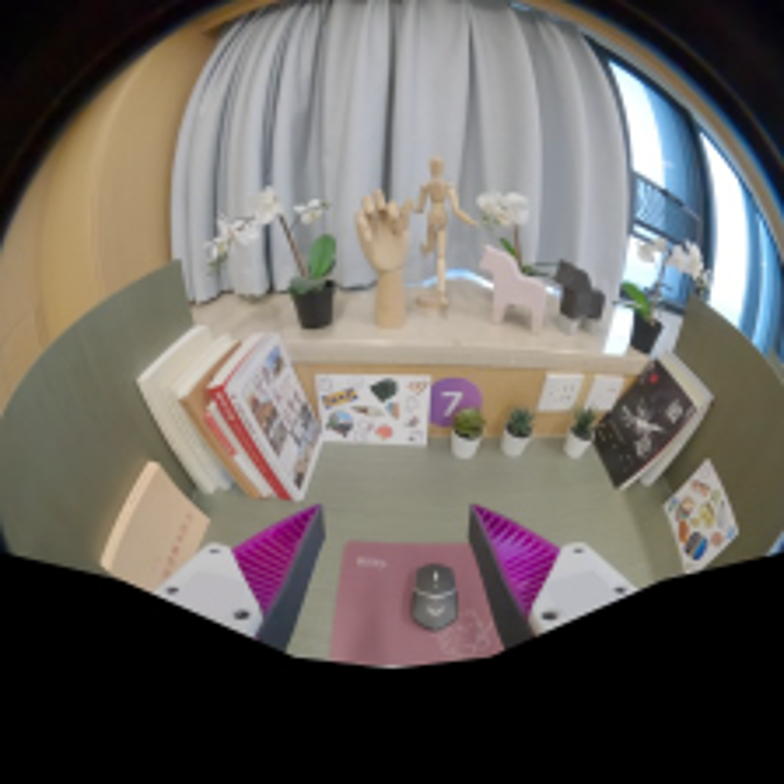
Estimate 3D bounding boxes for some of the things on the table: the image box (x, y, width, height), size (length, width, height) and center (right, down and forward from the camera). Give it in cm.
1. small potted succulent: [452, 410, 34, 48], [6.4, 3.4, 9.3], [14.3, 8.7, 56.7] cm

